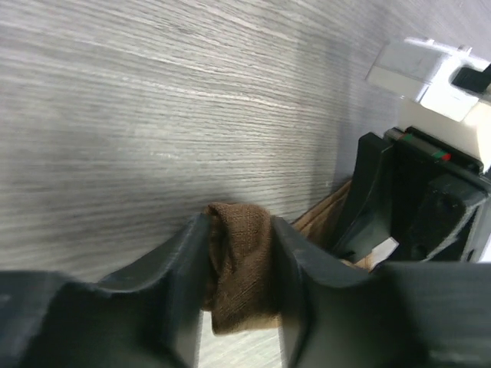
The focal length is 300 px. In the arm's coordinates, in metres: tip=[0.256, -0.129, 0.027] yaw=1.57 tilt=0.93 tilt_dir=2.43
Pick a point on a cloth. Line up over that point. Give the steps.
Cloth: pixel (239, 299)
Going straight down, the gripper lands at: (239, 222)
Gap right in the picture ≈ -0.020 m
Gap up in the picture ≈ -0.023 m
Picture right, in the arm's axes = (cos(yaw), sin(yaw)) = (cos(1.57), sin(1.57)) = (0.001, 1.000)
Picture up, in the arm's axes = (-sin(yaw), cos(yaw)) = (-1.000, 0.001)
Move = gap right × picture right + gap up × picture up = -0.020 × (0.001, 1.000) + (-0.023) × (-1.000, 0.001) = (0.023, -0.020) m
Target = tip + move = (0.256, -0.129) + (0.023, -0.020) = (0.279, -0.149) m
Length of the move = √(0.023² + (-0.020)²) = 0.030 m
Lined up to begin with (within 0.02 m)? 0.030 ≥ 0.02, so no
